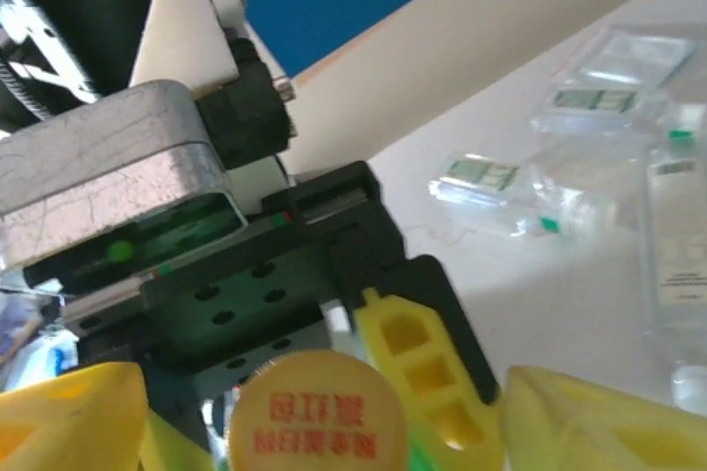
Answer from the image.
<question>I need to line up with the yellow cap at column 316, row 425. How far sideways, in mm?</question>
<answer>1 mm to the left</answer>
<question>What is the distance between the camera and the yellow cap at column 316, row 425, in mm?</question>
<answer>Roughly 84 mm</answer>
